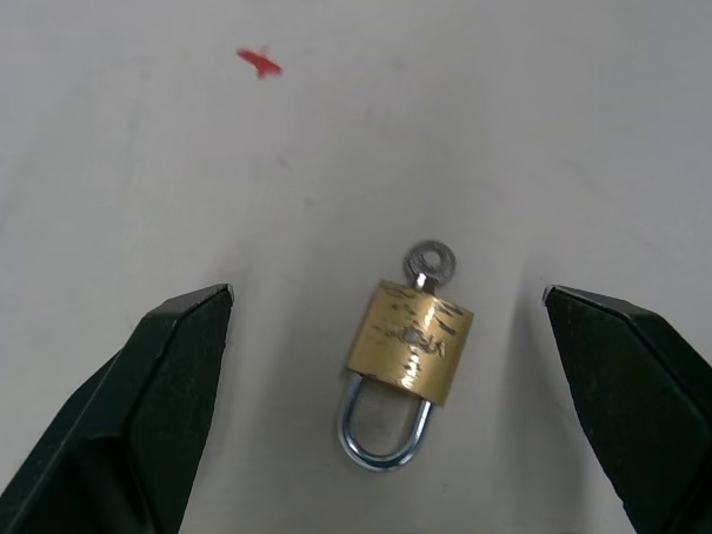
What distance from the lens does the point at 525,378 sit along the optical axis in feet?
0.330

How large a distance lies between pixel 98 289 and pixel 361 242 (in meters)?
0.063

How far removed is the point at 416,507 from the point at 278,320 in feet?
0.158

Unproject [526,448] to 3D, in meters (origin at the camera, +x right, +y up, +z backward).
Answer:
(0.035, -0.037, -0.095)

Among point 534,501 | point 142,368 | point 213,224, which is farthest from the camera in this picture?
point 213,224

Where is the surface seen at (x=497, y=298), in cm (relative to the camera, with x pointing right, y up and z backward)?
(3.2, -0.7, -10.5)

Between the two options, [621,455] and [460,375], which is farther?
[460,375]

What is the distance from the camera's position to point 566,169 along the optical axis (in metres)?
0.120

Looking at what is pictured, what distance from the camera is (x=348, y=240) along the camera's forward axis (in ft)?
0.368

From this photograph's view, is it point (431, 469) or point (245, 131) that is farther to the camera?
point (245, 131)

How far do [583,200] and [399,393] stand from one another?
0.219 ft

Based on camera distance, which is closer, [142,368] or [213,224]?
[142,368]

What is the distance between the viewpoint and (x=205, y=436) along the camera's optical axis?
8.2 centimetres

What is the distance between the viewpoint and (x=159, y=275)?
0.109 meters

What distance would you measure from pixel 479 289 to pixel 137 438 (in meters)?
0.074

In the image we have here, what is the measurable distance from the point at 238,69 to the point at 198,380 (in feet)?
0.298

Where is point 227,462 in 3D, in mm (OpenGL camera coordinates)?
(-26, -40, -93)

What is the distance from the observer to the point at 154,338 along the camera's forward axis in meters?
0.070

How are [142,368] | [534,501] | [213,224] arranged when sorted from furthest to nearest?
[213,224], [534,501], [142,368]

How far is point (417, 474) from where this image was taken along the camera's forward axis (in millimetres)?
93

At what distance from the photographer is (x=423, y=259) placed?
0.361 ft

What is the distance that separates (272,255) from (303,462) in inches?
1.85

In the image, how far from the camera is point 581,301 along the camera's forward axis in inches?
3.51
